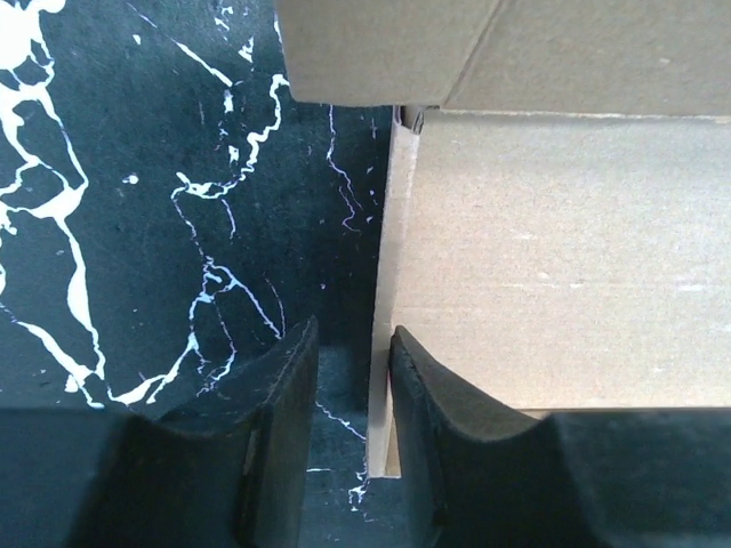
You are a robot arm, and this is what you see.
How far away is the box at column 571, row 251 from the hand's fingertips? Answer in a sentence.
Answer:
The box at column 571, row 251 is located 8.2 centimetres from the end effector's fingertips.
